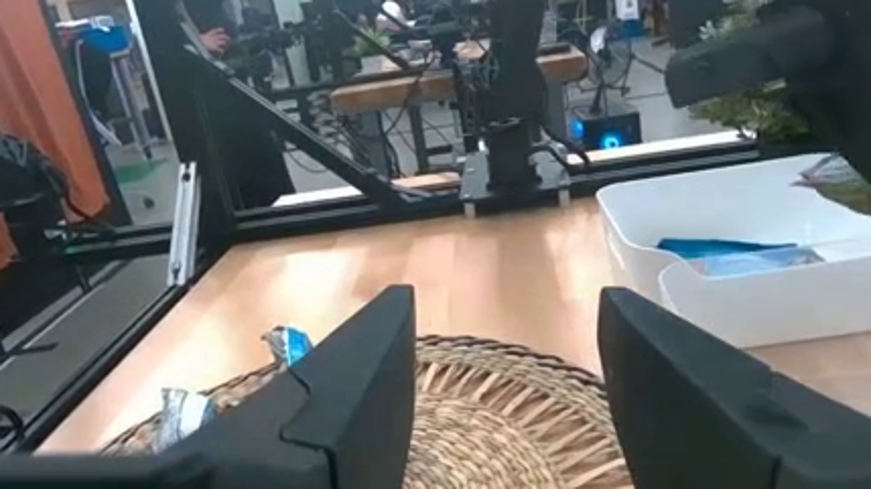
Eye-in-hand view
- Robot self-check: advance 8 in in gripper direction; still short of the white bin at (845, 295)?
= yes
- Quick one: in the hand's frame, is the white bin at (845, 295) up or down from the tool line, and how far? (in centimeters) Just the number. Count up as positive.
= -13.5
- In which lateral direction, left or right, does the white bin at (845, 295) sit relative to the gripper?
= right
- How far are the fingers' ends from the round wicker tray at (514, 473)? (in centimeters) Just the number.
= 26.6
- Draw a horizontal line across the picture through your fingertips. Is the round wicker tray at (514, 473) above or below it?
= below
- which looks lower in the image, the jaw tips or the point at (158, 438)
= the point at (158, 438)
